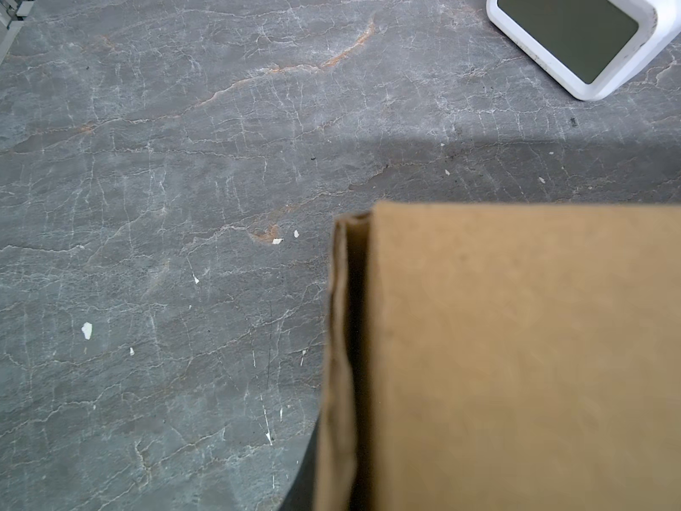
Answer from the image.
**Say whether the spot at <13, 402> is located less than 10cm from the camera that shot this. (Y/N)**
N

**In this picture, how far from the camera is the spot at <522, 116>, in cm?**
22.9cm

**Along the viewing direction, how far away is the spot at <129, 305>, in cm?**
19.8cm

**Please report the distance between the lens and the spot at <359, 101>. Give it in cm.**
23.9cm

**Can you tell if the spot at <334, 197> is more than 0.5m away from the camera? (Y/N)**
N

